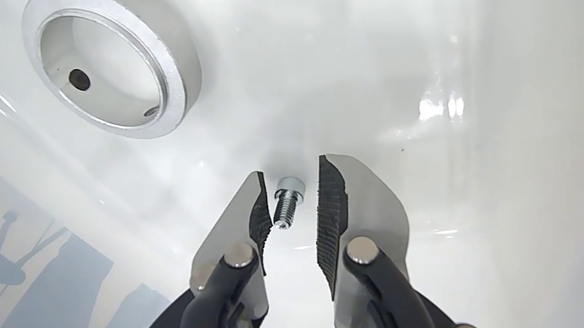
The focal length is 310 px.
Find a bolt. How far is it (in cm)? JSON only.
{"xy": [285, 206], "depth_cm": 12.6}
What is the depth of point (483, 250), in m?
0.151
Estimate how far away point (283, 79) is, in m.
0.101
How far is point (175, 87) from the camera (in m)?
0.092
